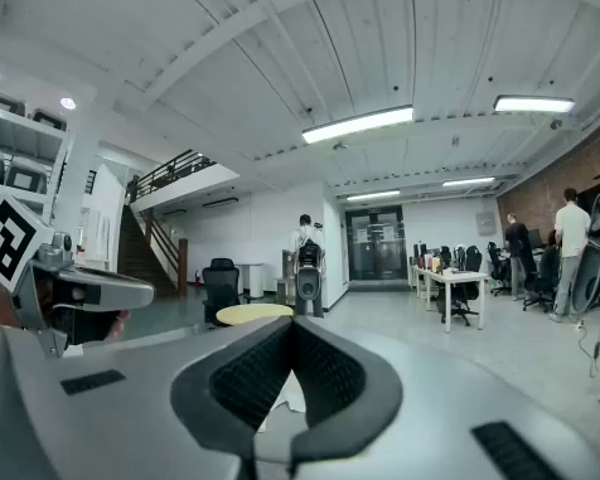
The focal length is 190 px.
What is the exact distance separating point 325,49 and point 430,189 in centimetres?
421.6

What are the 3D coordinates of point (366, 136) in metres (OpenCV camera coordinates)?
(0.927, -1.424, 2.337)

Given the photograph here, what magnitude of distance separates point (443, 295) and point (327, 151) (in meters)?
3.036

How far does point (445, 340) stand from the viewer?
1.842 meters

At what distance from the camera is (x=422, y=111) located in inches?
72.32

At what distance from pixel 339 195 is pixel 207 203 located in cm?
368.3

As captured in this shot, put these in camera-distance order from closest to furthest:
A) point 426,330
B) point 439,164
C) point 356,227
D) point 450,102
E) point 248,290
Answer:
1. point 450,102
2. point 426,330
3. point 439,164
4. point 248,290
5. point 356,227

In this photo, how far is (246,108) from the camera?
189.0 centimetres

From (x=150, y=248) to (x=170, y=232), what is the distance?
1.541 metres

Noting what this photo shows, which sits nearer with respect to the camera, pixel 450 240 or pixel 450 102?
pixel 450 102

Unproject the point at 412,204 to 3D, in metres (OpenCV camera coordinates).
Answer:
(3.270, -0.983, 4.973)

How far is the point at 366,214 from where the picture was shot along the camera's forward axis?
5.714 metres

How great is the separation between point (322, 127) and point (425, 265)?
3.159m

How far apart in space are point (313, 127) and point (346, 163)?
169.5cm

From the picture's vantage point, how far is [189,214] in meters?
5.562

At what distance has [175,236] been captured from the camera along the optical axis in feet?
18.923

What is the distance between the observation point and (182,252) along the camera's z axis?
380.2 cm

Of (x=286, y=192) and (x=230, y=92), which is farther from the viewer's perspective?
(x=286, y=192)

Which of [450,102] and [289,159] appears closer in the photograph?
[450,102]

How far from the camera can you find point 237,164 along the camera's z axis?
284.9 centimetres

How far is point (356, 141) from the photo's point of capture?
7.884 ft

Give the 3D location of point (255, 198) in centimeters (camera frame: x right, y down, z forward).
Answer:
(-112.1, -103.5, 459.0)

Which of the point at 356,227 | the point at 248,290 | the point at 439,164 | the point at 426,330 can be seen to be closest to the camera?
the point at 426,330
